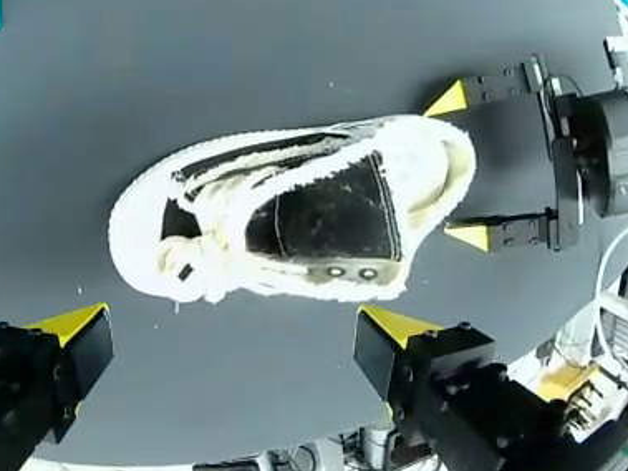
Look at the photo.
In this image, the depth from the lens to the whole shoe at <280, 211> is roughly 0.180 meters.
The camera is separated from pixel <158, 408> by 0.286 meters.
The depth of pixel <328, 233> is 0.178 meters.
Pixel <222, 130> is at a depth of 0.237 meters.
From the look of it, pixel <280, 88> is 0.239 meters from the camera.
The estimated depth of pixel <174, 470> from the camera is 1.253 meters.
